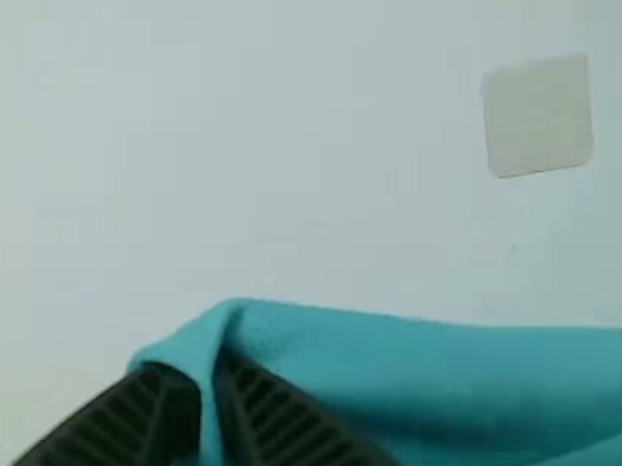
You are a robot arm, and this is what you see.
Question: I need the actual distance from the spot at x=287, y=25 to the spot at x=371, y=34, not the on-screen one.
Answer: 39 mm

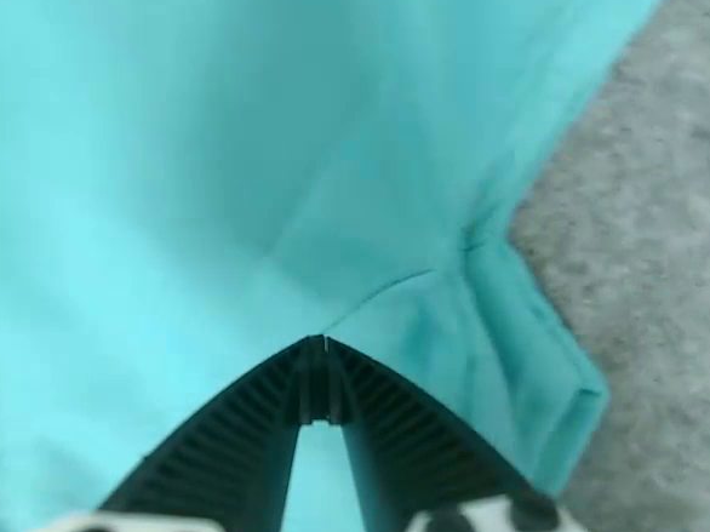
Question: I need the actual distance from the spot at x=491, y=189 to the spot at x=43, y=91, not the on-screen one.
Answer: 120 mm

